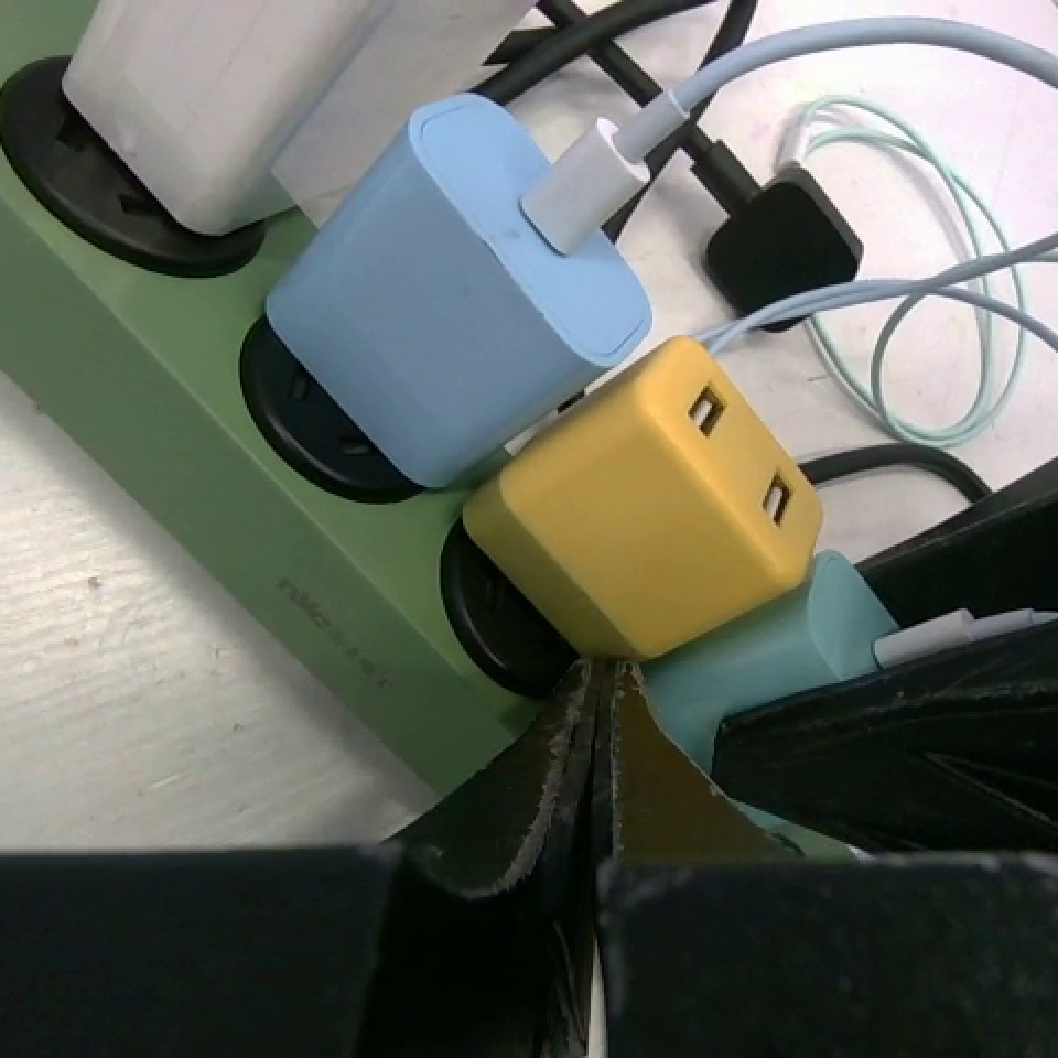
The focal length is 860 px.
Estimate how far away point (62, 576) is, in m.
0.142
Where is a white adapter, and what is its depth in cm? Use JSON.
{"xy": [250, 109], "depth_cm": 11.1}
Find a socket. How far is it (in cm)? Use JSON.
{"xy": [122, 351], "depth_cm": 12.3}
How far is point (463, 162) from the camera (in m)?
0.111
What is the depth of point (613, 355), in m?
0.118
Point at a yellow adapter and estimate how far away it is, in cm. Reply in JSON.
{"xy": [655, 516], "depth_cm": 12.6}
